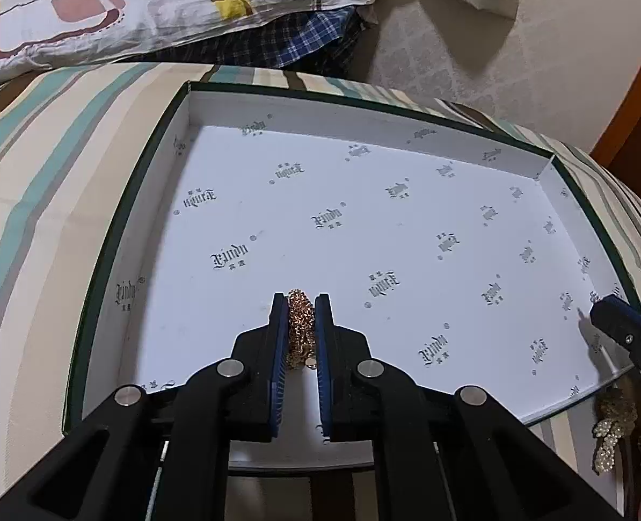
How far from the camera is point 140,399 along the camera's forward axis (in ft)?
0.21

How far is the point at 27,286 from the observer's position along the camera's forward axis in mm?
116

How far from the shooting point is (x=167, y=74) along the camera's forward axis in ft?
0.86

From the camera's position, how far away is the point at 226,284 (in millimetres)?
147

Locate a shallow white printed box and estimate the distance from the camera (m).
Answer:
(190,128), 0.204 m

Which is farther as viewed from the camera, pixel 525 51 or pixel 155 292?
pixel 525 51

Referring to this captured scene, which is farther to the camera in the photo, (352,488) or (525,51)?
(525,51)

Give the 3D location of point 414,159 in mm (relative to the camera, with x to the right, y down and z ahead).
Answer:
(72, -75, 238)

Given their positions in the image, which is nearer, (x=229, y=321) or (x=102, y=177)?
(x=229, y=321)

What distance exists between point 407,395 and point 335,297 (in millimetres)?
87

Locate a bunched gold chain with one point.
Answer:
(299, 323)

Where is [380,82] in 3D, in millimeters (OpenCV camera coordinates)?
(188, -525, 876)

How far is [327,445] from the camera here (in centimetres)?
11.7

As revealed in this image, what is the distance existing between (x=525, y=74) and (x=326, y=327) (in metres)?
0.86

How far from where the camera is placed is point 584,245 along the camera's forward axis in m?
0.22

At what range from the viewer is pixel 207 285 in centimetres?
14.5

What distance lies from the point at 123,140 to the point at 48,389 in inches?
6.58

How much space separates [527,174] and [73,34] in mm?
610

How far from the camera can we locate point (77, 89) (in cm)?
21.7
